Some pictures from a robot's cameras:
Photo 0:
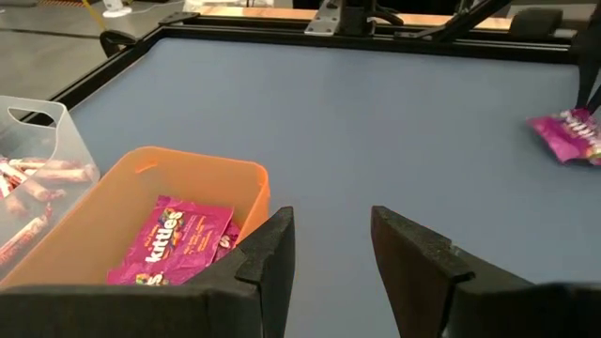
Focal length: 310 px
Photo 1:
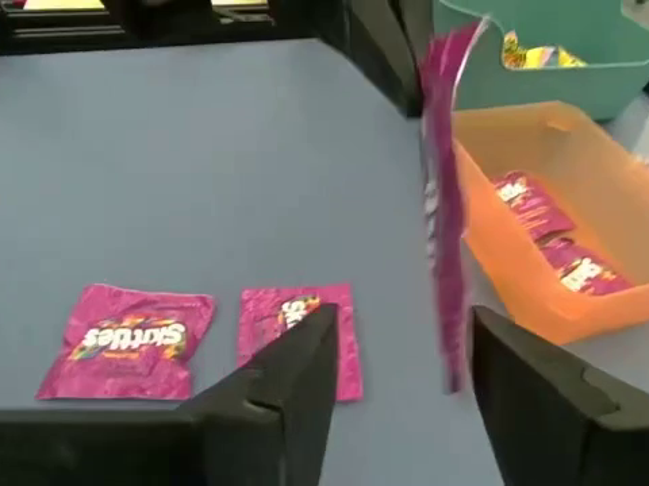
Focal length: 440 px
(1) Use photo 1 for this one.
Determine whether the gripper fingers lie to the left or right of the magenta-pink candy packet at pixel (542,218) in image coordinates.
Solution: left
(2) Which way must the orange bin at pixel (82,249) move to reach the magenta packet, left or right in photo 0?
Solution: right
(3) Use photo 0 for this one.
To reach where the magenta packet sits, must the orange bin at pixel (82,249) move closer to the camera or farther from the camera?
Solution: farther
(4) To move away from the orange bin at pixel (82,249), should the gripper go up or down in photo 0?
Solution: up
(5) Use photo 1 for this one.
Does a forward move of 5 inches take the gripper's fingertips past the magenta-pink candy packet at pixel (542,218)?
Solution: No
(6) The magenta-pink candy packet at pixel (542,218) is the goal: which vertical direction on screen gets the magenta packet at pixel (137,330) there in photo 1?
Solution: up
